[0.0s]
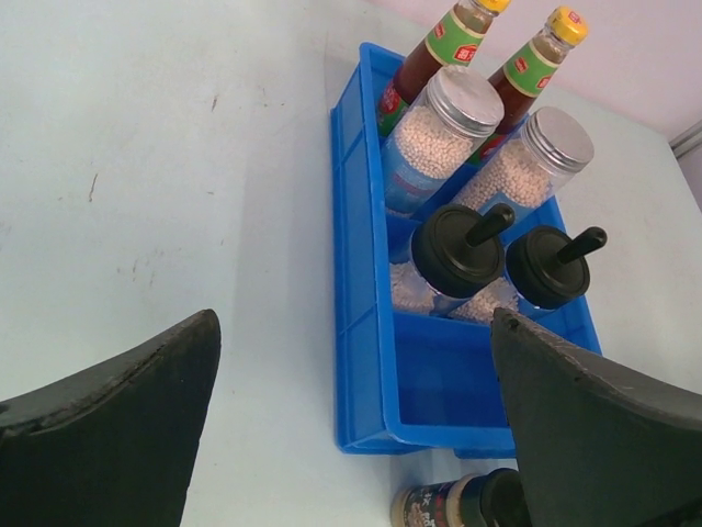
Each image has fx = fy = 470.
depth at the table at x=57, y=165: 0.341 m
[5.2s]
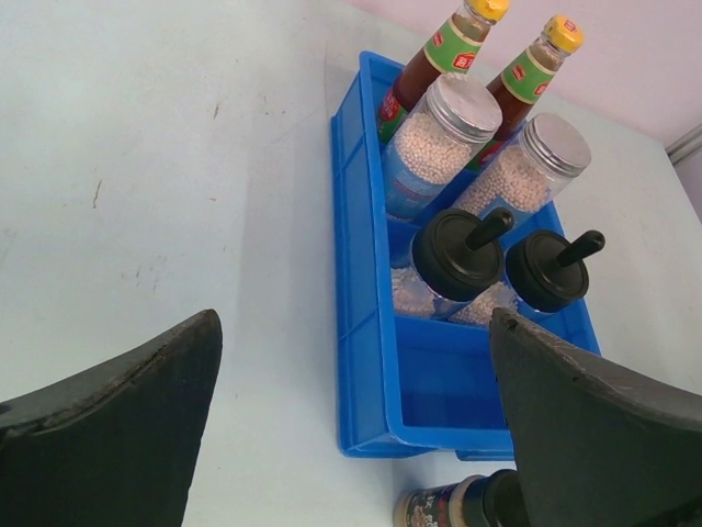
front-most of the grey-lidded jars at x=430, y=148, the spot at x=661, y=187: The grey-lidded jars at x=430, y=148
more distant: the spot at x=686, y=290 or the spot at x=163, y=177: The spot at x=686, y=290
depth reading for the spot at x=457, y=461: 0.367 m
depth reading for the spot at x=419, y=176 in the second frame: 0.365 m
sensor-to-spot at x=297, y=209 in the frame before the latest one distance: 0.415 m
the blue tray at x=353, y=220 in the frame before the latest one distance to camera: 0.379 m
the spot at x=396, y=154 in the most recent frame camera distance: 0.368 m
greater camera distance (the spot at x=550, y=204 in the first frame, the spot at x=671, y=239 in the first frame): The spot at x=671, y=239 in the first frame
